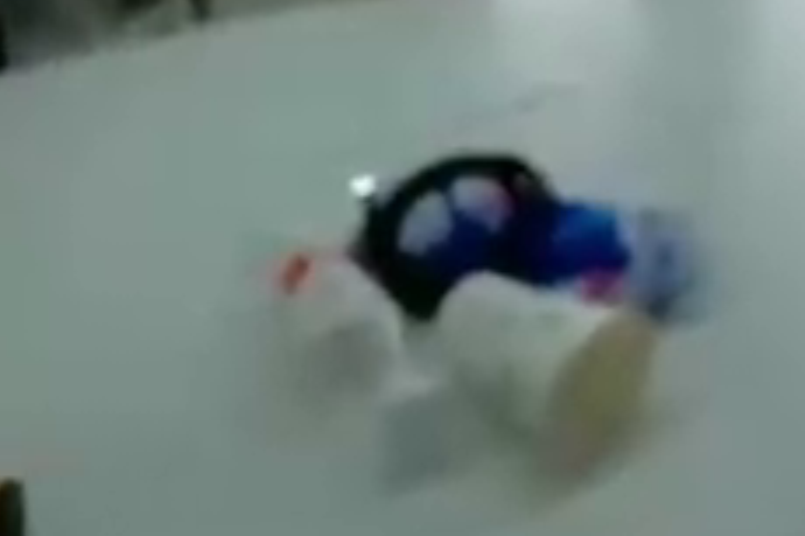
Input: Measure longest side of the white paper cup at <554, 362>.
(A) 95 mm
(B) 159 mm
(C) 447 mm
(D) 267 mm
Output: A
Input: Range to the white paper cup at <554, 362>?
(A) 161 mm
(B) 287 mm
(C) 511 mm
(D) 90 mm
Output: B
